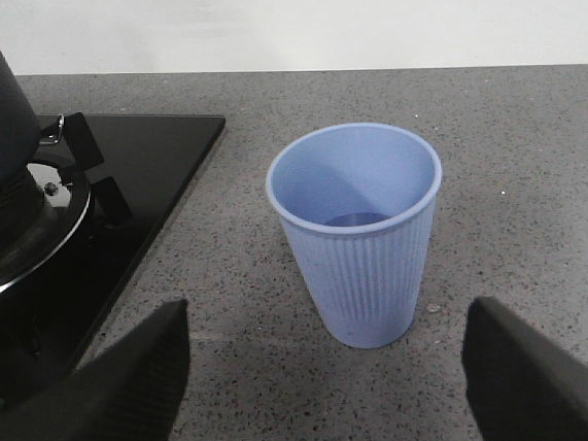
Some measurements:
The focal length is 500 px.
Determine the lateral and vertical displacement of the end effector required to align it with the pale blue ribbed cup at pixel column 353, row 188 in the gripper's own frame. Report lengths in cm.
Move 1.3 centimeters to the right and 2.4 centimeters down.

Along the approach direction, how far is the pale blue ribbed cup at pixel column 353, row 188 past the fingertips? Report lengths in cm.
It's 17.0 centimeters.

